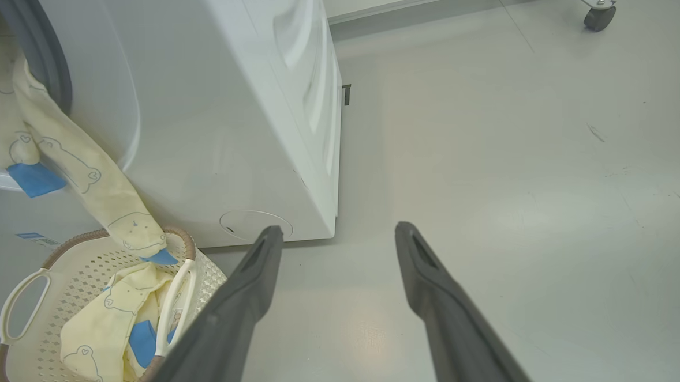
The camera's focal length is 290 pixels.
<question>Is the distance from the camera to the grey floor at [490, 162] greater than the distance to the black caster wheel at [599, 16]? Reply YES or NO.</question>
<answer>NO</answer>
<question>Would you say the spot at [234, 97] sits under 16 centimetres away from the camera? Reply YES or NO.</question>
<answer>NO</answer>
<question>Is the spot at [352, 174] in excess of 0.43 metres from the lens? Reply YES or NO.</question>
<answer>YES</answer>
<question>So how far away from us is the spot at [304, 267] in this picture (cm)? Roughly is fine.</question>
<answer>Close to 48 centimetres.</answer>
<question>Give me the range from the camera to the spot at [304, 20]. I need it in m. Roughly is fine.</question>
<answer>Roughly 0.41 metres.</answer>
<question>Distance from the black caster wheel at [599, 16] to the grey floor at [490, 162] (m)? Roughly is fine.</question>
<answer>About 0.48 metres.</answer>
